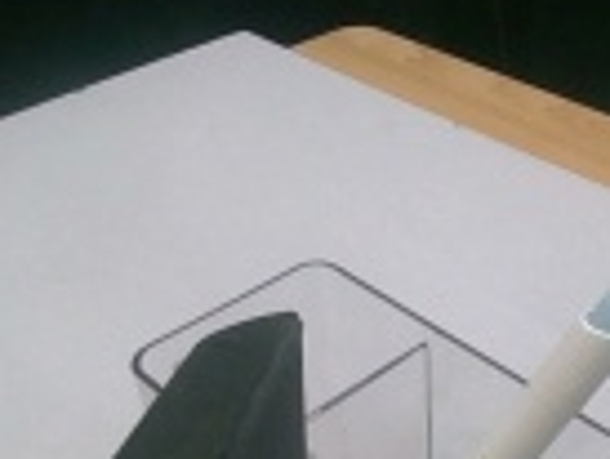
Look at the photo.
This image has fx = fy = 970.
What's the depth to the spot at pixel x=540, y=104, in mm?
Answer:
It's roughly 608 millimeters from the lens.
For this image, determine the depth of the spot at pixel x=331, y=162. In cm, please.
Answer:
Approximately 52.7 centimeters.
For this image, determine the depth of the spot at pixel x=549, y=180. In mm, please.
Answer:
I'd say 492 millimeters.
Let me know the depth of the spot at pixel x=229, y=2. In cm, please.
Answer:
89.8 centimeters or so.
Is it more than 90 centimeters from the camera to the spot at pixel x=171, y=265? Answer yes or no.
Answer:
No.
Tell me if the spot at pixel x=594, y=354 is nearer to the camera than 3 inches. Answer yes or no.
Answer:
No.
